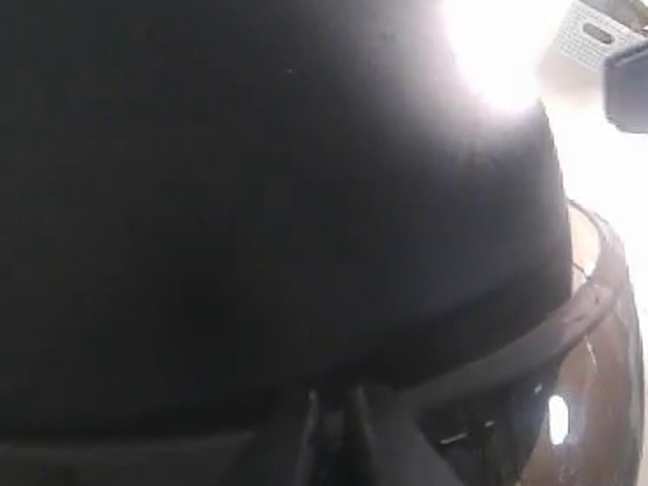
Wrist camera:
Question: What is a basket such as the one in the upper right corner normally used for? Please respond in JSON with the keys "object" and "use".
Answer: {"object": "basket", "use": "holding or storing items"}

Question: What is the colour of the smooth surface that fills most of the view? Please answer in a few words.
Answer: Black or very dark grey

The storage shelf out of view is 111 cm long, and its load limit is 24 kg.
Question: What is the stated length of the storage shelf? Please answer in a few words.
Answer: 111 cm

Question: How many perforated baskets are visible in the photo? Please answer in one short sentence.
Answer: There is one perforated basket visible.

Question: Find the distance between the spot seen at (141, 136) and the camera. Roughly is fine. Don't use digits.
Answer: Fourteen centimetres.

